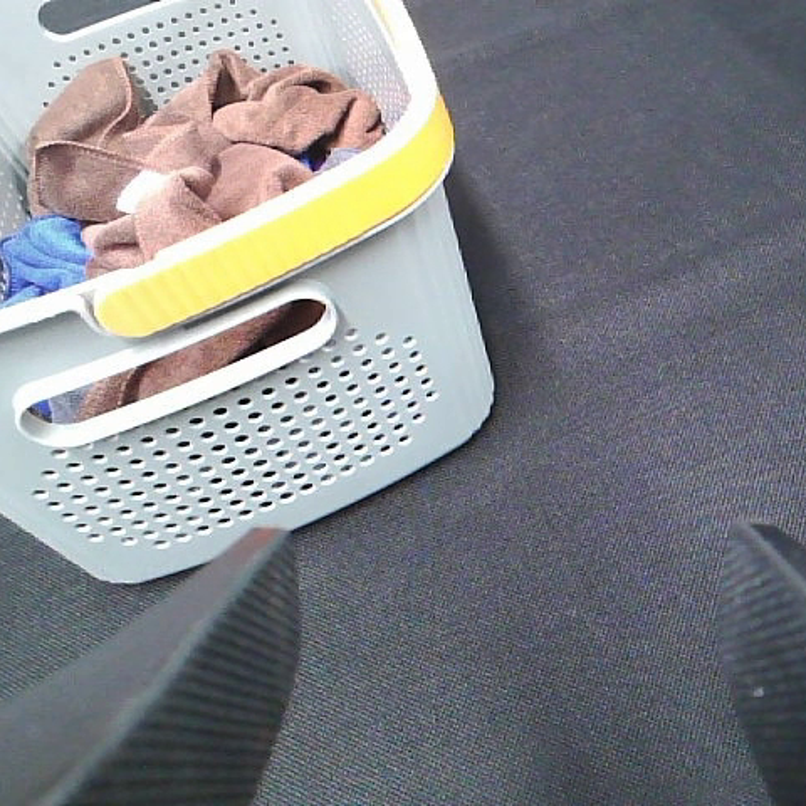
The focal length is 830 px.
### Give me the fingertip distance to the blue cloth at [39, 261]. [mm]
roughly 447 millimetres

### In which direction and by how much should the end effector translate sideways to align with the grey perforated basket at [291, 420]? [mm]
It comes to 90 millimetres left.

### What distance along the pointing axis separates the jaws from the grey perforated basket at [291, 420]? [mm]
Around 230 millimetres forward.

